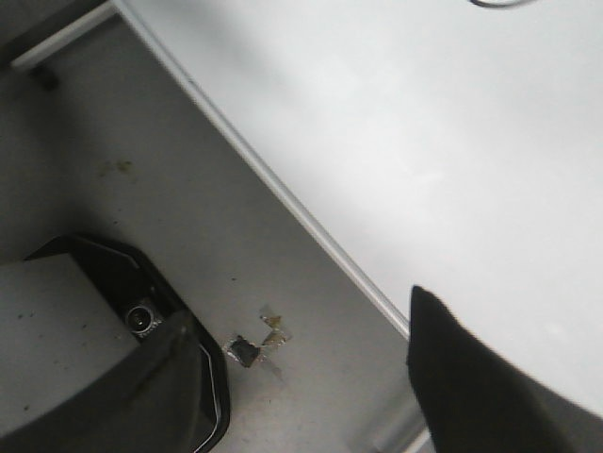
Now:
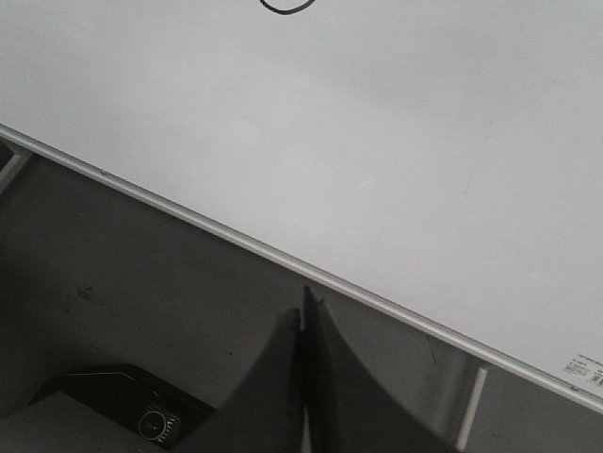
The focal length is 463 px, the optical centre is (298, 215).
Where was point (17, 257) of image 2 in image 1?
[72, 104]
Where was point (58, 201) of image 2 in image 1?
[129, 65]
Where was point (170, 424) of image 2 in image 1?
[155, 324]
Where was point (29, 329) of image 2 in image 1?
[60, 178]
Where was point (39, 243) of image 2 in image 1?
[97, 99]
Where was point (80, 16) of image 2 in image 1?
out of view
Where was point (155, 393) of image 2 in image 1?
[153, 289]
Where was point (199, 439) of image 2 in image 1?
on the gripper
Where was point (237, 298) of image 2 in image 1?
[261, 233]
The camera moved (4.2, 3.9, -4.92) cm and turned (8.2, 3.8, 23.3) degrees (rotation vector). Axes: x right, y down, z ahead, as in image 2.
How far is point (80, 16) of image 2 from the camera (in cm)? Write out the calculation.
Match in image 1: out of view, so can't triangulate
Depth by eye ≈ 41.5 cm
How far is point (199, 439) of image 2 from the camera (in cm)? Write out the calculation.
Match in image 1: it moves with the camera, so can't triangulate
Depth by eye ≈ 6.4 cm
